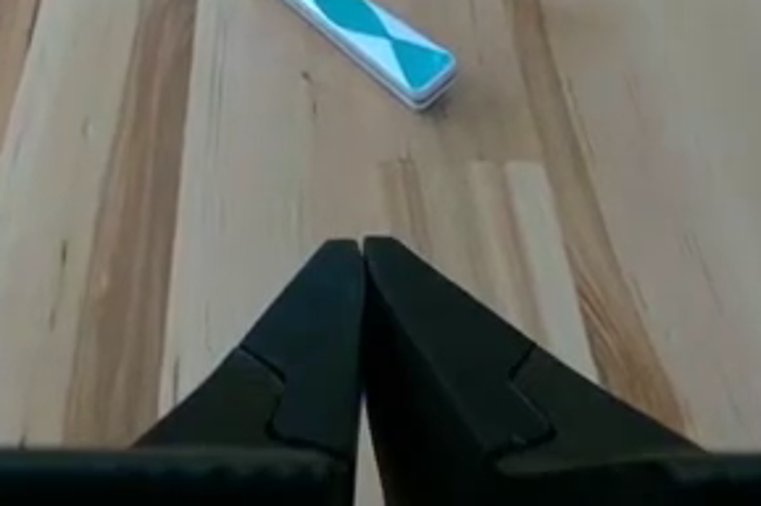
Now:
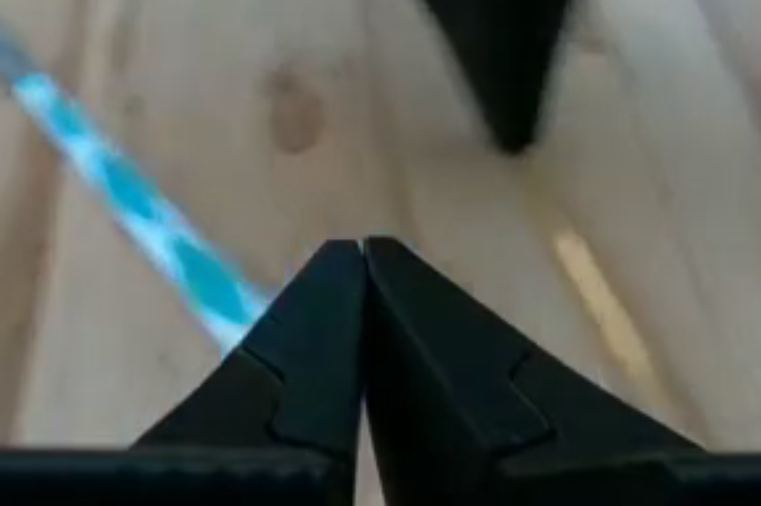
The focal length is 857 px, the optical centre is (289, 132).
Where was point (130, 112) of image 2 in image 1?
out of view
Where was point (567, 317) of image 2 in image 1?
[681, 35]
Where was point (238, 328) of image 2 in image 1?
[373, 43]
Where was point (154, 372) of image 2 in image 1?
[300, 80]
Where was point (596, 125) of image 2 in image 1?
out of view
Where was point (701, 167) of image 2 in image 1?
out of view
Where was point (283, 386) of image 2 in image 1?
on the gripper
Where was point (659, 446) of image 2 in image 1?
on the gripper
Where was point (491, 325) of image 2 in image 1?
on the gripper
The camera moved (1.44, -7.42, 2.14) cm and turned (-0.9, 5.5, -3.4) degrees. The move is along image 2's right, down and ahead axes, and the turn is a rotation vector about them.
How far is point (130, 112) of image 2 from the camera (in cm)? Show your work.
Same point in image 1: out of view, so can't triangulate
Estimated depth ~ 25.2 cm
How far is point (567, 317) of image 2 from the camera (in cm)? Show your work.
Same point in image 1: (681, 35)
Lens distortion: small
Corrected for the turn = (681, 35) rotated by (0.9, -5.5, 3.4) degrees = (591, 46)
Parallax in y = 46 - 317 = -271 px
Pixels from centre = 46 - 132 = -86 px
Depth = (focal length * move down - pixels from centre * move ahead) / parallax = (857 * (-7.42) - (-86) * 2.14) / (-271) = (-6358.94 - (-184.04)) / (-271) = -6174.9 / (-271) = 22.8 cm
